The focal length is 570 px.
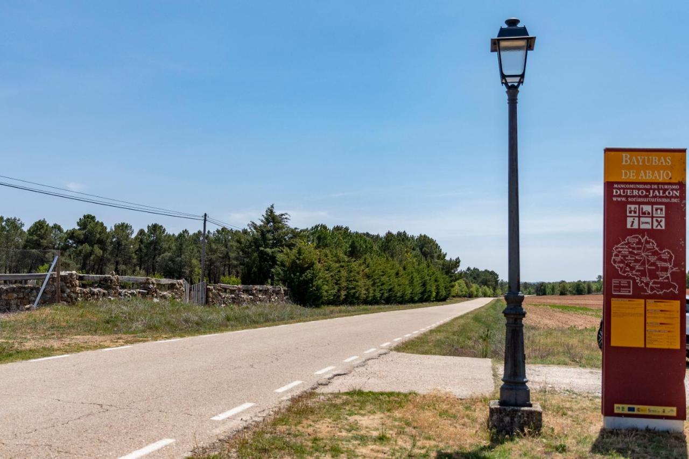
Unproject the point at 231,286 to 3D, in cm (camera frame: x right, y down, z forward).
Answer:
(-604, 301, 3017)

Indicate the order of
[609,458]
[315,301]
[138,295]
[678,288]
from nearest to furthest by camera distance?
[609,458] → [678,288] → [138,295] → [315,301]

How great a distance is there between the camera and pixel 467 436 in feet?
20.3

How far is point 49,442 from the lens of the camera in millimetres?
5254

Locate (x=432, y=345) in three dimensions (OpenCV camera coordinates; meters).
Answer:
(2.54, 3.34, 16.34)

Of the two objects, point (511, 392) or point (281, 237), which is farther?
point (281, 237)

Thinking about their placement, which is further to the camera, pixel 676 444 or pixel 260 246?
pixel 260 246

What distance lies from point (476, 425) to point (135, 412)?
400cm

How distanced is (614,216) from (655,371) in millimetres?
1853

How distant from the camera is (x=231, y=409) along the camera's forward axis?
7.09 meters

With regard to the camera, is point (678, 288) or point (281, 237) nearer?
point (678, 288)

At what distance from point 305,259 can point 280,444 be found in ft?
111

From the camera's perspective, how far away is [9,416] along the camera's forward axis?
6.13m

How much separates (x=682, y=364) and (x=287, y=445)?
454cm

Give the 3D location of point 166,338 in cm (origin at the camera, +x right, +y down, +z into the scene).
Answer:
(-470, 287, 1495)

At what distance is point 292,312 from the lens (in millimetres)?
29328

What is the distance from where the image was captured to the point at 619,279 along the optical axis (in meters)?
6.66

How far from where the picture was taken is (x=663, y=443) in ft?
20.0

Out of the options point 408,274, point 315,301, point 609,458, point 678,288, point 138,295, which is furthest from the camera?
point 408,274

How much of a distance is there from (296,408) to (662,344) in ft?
14.5

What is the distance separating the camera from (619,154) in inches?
267

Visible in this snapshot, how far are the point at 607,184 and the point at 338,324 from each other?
1727cm

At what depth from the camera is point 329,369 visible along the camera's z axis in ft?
35.6
